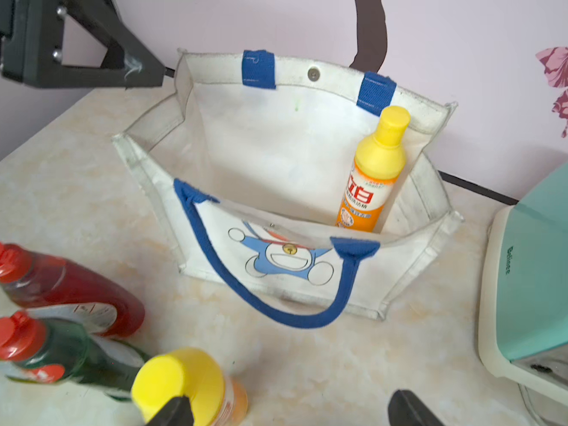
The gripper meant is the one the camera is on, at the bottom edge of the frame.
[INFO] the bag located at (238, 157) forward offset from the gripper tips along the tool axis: 37.8 centimetres
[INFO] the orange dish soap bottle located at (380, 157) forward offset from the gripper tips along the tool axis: 24.1 centimetres
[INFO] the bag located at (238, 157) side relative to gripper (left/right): Left
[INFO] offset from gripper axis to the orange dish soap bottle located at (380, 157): Right 8.9 centimetres and up 3.3 centimetres
